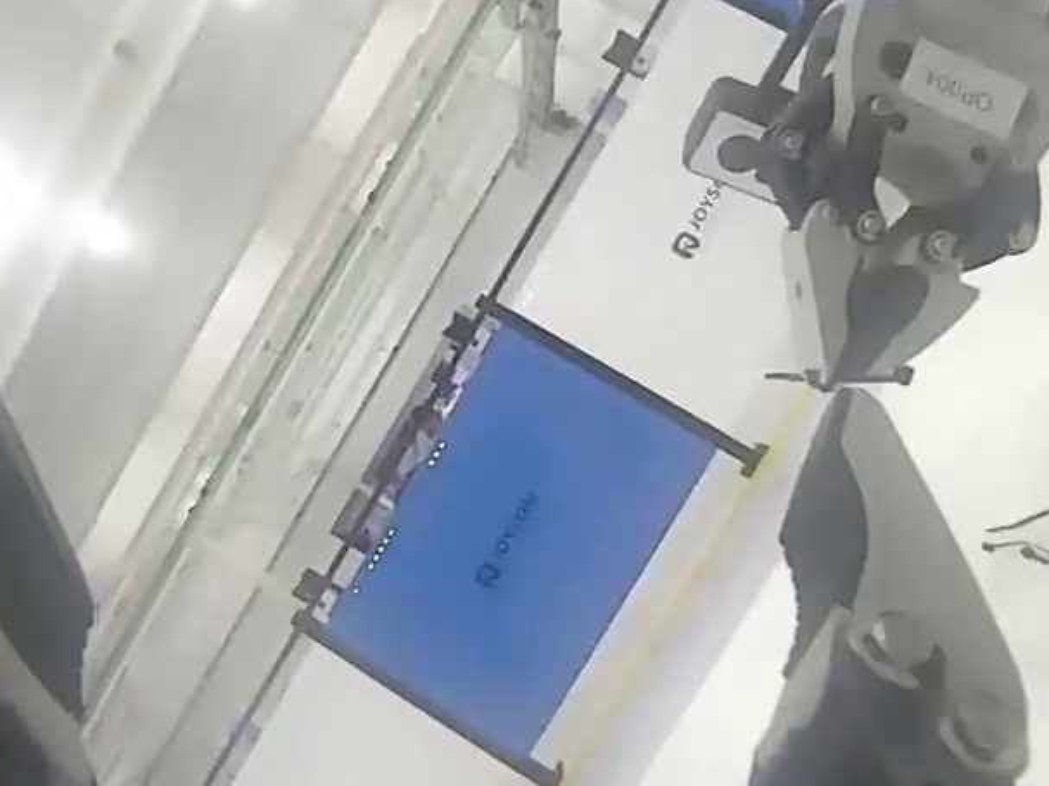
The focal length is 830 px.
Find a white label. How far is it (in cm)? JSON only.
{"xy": [959, 88], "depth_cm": 24.0}
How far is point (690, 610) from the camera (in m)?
2.78
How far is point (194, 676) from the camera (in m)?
5.90
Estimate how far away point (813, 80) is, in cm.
25.3
